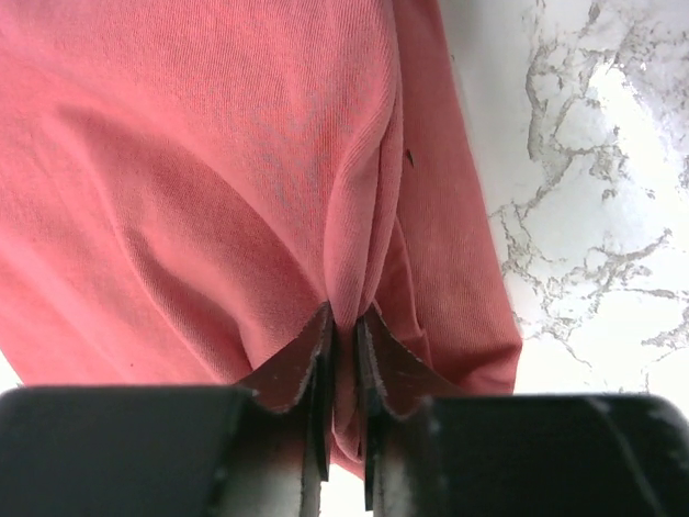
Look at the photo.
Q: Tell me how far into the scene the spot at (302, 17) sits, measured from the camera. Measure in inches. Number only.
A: 4.7
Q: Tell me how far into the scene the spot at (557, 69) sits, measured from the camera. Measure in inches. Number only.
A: 5.0
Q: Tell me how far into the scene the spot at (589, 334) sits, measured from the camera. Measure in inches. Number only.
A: 6.0
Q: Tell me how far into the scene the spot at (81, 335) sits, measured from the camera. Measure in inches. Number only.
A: 8.2
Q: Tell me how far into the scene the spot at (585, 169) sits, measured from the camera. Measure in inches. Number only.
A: 5.3
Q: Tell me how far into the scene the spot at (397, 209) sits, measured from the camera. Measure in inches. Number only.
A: 5.6
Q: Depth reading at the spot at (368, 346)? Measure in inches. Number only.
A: 4.0
